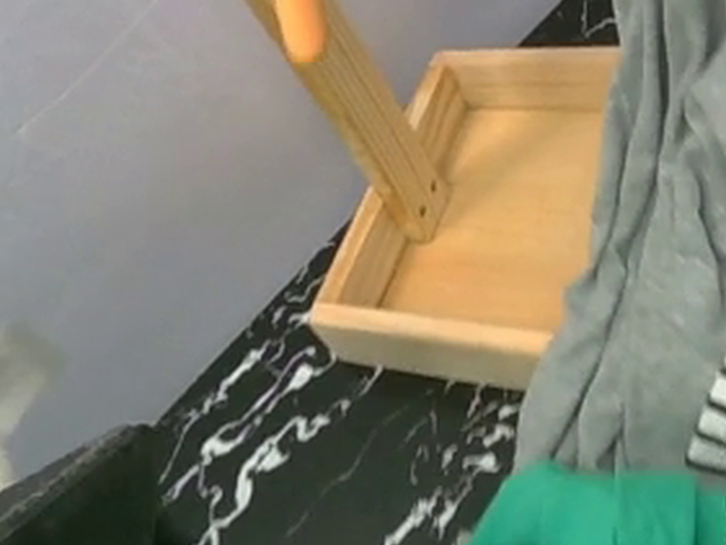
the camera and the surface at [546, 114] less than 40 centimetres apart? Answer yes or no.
No
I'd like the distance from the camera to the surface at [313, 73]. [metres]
0.591 metres
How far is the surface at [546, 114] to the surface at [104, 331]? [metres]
0.347 metres
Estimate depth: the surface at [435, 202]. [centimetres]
70.8 centimetres
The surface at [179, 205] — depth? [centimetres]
70.1 centimetres
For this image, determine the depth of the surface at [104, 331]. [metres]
0.705 metres
